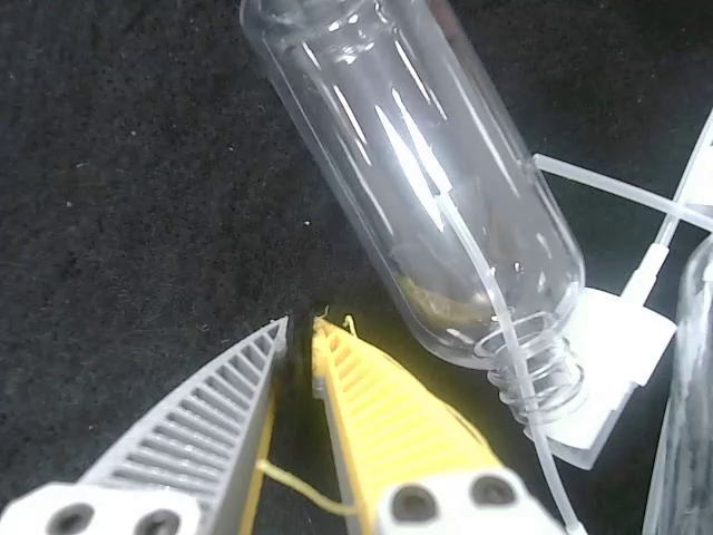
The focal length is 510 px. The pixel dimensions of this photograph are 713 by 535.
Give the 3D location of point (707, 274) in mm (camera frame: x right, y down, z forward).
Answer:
(102, 4, 142)

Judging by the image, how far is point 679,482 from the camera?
139 millimetres

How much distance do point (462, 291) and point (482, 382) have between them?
0.031 metres

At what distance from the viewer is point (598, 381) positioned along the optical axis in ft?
0.448

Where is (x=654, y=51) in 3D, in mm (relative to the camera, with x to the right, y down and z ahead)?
(90, -61, 147)

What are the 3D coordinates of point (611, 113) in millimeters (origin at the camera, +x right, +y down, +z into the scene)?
(76, -42, 145)

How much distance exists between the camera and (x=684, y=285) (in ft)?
0.474

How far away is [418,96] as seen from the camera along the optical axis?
0.137 m

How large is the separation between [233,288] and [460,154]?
0.075 meters

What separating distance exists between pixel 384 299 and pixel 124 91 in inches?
3.85

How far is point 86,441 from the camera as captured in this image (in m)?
0.145

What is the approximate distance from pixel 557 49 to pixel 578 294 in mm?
70

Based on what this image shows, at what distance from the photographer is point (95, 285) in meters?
0.147

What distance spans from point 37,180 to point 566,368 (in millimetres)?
157

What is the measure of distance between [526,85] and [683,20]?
5.5 cm

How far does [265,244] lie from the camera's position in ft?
0.489

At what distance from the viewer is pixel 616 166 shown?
14.4 cm

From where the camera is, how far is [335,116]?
14.1 centimetres
